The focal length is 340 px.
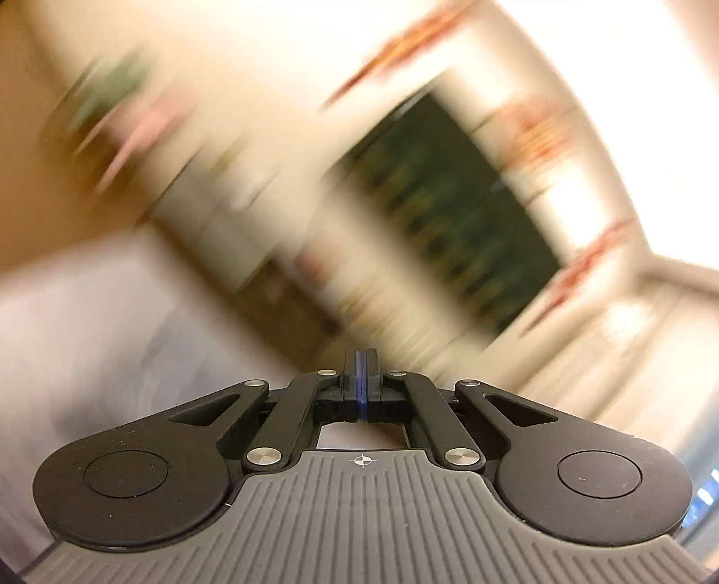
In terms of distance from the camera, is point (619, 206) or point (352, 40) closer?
point (352, 40)

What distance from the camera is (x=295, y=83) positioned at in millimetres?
1660

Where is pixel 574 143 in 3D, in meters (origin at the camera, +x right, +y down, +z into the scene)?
(1.417, -0.972, 1.841)

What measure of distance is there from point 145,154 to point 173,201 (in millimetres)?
609

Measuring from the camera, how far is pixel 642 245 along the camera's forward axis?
2.095m

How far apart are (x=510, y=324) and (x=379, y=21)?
2096 millimetres

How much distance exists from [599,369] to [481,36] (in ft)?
7.583

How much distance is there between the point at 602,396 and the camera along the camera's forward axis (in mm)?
1821

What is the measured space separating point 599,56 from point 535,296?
173.5cm

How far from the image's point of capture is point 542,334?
2.175 m

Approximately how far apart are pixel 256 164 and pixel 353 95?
0.684 m

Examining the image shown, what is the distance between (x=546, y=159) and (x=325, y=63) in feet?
4.930

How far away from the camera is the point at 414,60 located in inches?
65.47

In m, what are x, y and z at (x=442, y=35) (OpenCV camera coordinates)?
(0.466, -1.546, 1.620)

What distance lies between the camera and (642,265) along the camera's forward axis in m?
2.138

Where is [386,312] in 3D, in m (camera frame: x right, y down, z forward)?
(0.115, 0.168, 2.031)

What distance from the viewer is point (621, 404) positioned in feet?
5.558

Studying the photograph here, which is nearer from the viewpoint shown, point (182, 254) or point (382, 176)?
point (182, 254)

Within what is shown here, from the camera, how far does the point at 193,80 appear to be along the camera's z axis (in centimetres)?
159.2

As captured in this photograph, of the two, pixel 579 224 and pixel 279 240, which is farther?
pixel 579 224

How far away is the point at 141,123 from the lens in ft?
4.570
